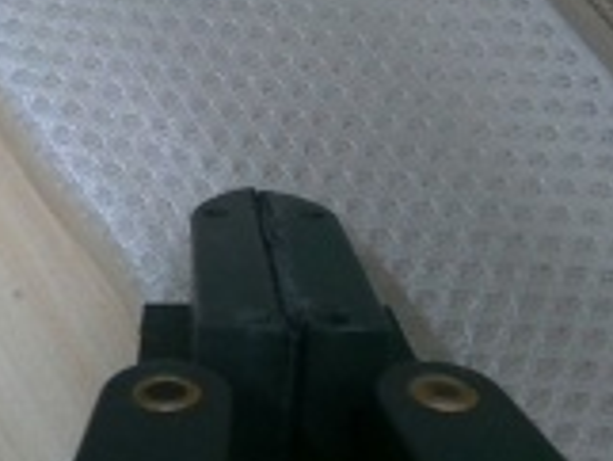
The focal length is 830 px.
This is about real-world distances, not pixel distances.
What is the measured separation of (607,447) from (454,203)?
0.03 meters

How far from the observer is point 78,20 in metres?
0.11

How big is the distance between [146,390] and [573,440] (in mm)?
61

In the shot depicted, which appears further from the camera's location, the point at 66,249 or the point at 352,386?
the point at 66,249

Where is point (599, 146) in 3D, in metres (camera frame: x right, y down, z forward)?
(0.037, -0.011, 0.112)

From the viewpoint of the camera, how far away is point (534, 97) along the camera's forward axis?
0.11m

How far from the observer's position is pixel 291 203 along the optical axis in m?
0.09

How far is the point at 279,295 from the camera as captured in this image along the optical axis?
0.08m

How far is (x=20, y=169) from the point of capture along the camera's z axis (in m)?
0.12

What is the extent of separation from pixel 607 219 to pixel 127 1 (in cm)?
7.0

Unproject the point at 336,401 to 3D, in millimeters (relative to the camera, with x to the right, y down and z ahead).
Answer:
(2, 14, 71)

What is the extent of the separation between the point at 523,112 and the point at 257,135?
35mm

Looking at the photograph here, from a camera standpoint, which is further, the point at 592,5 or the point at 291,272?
the point at 592,5

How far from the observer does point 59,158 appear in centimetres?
11.4

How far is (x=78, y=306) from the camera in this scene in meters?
0.11

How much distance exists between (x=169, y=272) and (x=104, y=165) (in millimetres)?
17

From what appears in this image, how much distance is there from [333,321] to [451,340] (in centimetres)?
3.8

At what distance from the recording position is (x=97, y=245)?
0.372ft

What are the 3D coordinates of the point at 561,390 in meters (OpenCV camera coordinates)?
(0.030, 0.019, 0.105)

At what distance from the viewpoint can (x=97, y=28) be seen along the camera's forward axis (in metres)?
0.11

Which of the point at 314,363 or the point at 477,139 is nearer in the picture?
the point at 314,363
